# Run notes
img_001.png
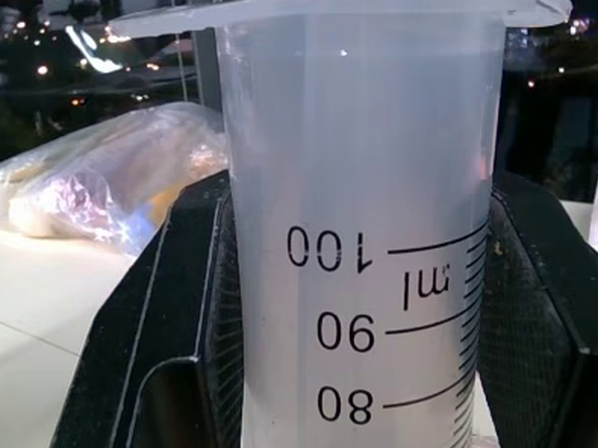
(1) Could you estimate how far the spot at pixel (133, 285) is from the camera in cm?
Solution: Estimated at 6.8 centimetres.
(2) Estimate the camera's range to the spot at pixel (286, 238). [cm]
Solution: Around 7.2 centimetres.
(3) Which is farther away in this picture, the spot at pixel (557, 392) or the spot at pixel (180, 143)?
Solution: I think the spot at pixel (180, 143).
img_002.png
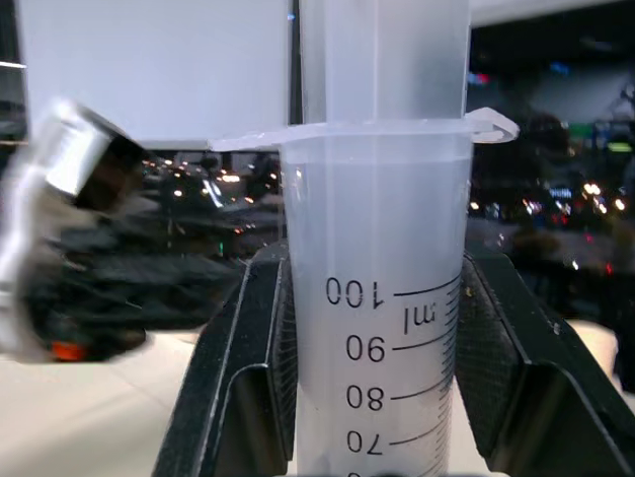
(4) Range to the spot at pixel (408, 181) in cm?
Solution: Roughly 6.4 centimetres.
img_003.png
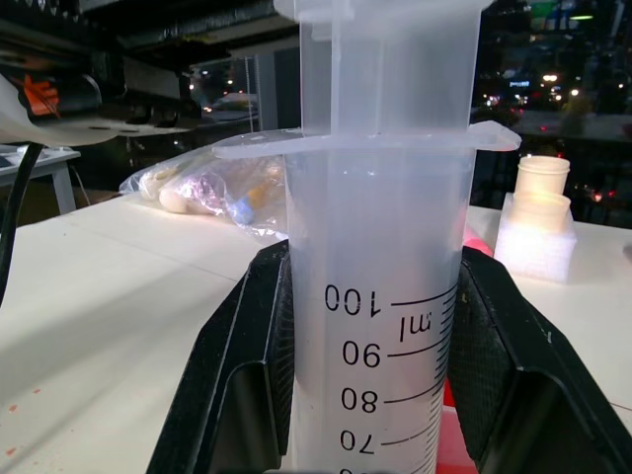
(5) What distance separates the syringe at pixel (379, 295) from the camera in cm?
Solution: Looks like 6.7 centimetres.
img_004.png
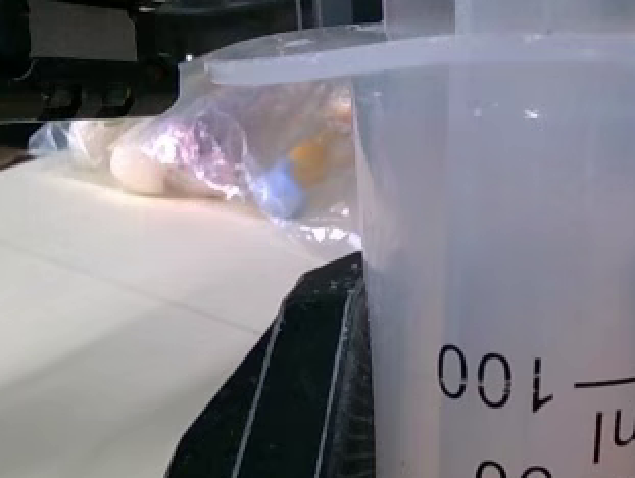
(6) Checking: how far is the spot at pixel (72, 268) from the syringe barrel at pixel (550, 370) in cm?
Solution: Straight line: 52.8 centimetres.
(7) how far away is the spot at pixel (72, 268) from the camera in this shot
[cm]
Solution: It's about 56.1 centimetres away.
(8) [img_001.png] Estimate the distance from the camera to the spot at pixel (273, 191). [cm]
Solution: 7.1 centimetres or so.
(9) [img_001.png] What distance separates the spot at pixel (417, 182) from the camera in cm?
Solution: Looks like 6.8 centimetres.
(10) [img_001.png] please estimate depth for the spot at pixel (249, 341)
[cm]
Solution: Looks like 8.1 centimetres.
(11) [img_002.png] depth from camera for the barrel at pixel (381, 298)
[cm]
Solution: 6.7 centimetres.
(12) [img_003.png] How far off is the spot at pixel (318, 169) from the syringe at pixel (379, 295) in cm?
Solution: Roughly 2.4 centimetres.
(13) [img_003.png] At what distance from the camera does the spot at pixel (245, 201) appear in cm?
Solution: Somewhere near 60.0 centimetres.
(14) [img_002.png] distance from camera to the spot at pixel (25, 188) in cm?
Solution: 15.4 centimetres or so.
